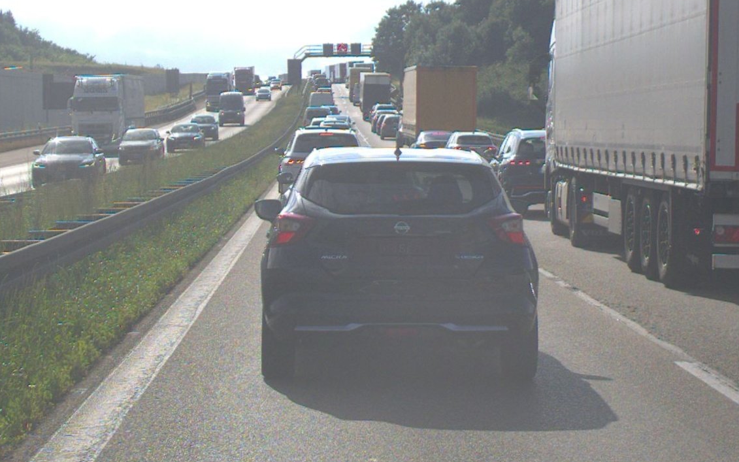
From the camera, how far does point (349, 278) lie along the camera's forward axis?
13.5m

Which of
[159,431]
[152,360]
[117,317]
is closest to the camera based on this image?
[159,431]

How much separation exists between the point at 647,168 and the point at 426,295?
41.1 ft

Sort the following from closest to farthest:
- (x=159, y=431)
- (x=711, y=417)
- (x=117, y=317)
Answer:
(x=159, y=431), (x=711, y=417), (x=117, y=317)

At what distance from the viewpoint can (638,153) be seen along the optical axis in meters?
26.5

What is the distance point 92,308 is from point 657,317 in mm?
5598

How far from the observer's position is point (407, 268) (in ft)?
44.2

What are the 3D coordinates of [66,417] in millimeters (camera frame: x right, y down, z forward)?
(-1671, 1023, 12344)

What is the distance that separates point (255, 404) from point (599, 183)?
18.6 meters

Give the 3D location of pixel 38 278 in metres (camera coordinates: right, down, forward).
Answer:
(-2.34, 0.34, 15.79)

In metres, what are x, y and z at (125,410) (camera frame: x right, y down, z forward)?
(-1.37, 1.00, 12.63)

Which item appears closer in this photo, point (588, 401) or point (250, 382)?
point (588, 401)

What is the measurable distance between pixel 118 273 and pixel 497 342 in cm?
589

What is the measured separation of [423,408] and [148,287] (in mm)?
6627

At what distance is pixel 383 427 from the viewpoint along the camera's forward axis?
12.1 metres

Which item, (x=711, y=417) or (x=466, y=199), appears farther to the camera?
(x=466, y=199)

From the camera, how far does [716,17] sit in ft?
66.9

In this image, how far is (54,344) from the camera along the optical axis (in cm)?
1373

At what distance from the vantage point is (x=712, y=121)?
20.8 meters

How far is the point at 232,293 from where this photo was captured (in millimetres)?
21505

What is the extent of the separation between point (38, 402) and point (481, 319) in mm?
2854

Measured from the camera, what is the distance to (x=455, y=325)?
528 inches
